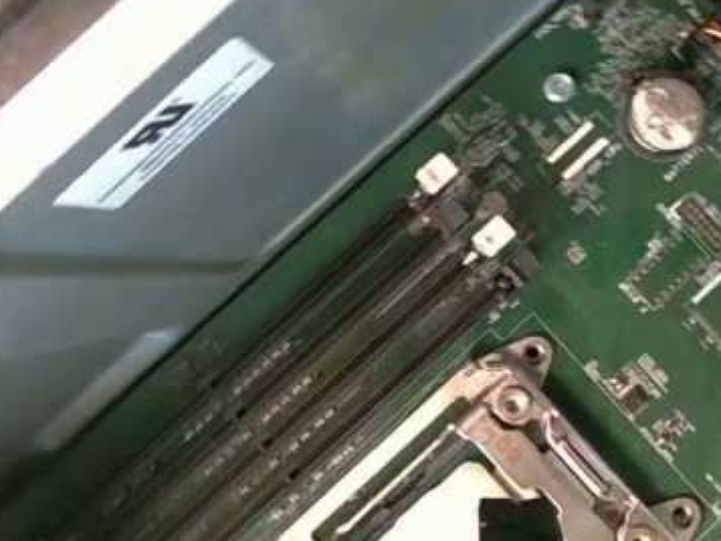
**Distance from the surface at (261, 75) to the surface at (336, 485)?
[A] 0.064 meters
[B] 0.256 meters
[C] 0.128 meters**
C

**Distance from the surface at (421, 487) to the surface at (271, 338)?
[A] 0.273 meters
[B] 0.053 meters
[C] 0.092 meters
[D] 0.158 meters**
B

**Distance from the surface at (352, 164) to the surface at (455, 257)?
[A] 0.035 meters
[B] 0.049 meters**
A

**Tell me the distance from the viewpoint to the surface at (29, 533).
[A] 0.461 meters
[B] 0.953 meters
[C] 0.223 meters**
C

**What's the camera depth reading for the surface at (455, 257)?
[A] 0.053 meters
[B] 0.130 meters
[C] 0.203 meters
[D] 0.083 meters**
C

